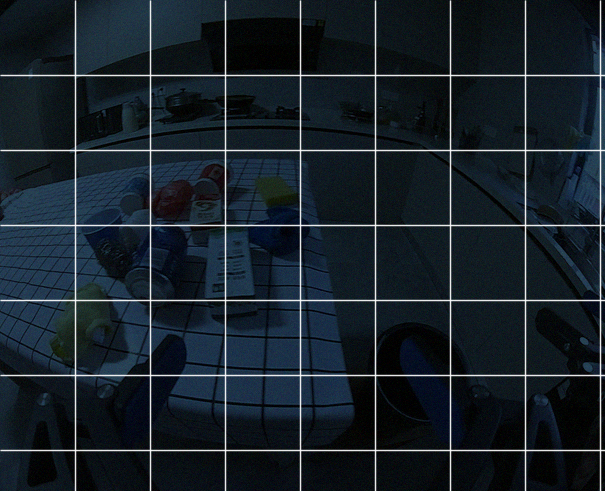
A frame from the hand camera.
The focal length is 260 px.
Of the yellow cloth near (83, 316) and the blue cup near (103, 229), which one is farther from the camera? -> The blue cup is the farther one.
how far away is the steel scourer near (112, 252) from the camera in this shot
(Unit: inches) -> It's about 11 inches away.
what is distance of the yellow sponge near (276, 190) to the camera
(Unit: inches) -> 19 inches or so.
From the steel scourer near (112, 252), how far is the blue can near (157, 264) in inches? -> That's roughly 4 inches.
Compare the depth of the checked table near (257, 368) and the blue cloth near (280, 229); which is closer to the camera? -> That would be the checked table.
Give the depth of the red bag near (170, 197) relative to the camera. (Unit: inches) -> 16 inches from the camera.
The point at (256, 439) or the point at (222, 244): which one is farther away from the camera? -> The farther one is the point at (222, 244).
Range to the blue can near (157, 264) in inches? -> Close to 10 inches.
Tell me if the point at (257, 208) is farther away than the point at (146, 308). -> Yes.
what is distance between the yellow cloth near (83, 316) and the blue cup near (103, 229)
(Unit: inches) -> Approximately 7 inches.
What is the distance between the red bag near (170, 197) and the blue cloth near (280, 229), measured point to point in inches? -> roughly 9 inches
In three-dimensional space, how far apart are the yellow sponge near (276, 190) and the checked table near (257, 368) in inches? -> It's about 14 inches.
